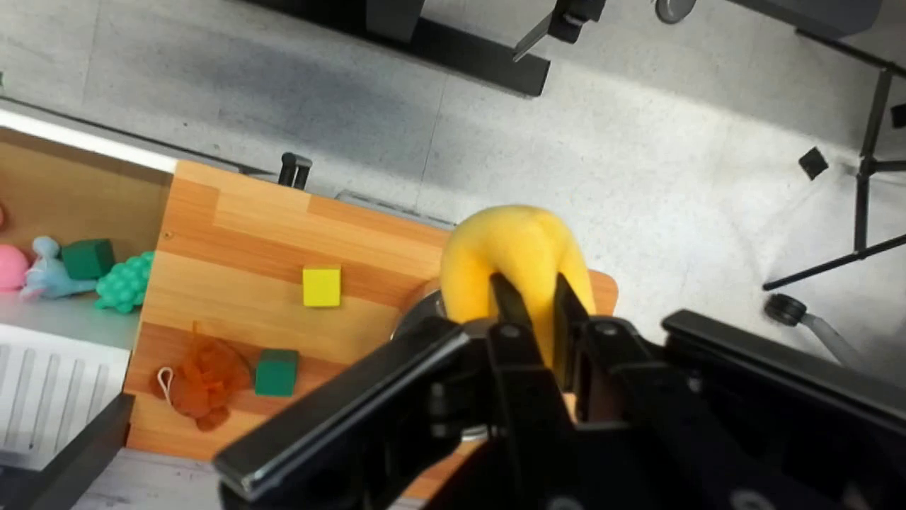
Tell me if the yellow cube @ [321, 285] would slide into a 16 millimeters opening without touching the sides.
no
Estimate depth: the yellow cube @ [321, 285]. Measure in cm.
41.0
